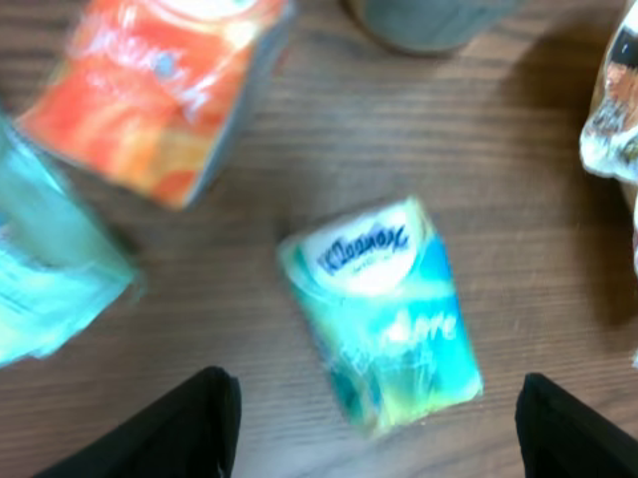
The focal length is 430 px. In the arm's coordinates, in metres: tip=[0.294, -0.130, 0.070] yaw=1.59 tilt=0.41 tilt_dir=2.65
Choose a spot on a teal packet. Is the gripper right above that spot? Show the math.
Teal packet: pixel (366, 266)
Going straight down, the gripper lands at: (344, 331)
Error right in the image: about 0.007 m
Error up in the image: about 0.021 m
Image right, in the arm's axes = (cos(yaw), sin(yaw)) = (cos(1.59), sin(1.59)) = (-0.019, 1.000)
Image up, in the arm's axes = (-sin(yaw), cos(yaw)) = (-1.000, -0.019)
Move = error right * image right + error up * image up = 0.007 * (-0.019, 1.000) + 0.021 * (-1.000, -0.019) = (-0.021, 0.007) m
New position = tip + move = (0.294, -0.130) + (-0.021, 0.007) = (0.273, -0.123) m
Length of the move = sqrt((-0.021)^2 + 0.007^2) = 0.022 m
Lined up (within 0.02 m)? 0.022 >= 0.02, so no
